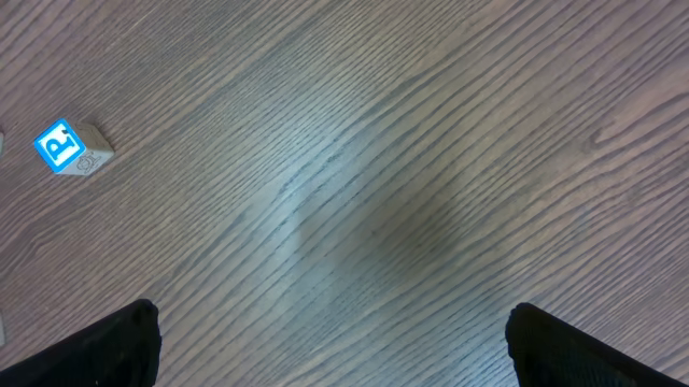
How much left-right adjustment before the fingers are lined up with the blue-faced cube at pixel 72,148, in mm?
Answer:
That's 194 mm left.
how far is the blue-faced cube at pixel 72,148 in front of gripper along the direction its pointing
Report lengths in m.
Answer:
That'd be 0.166 m.
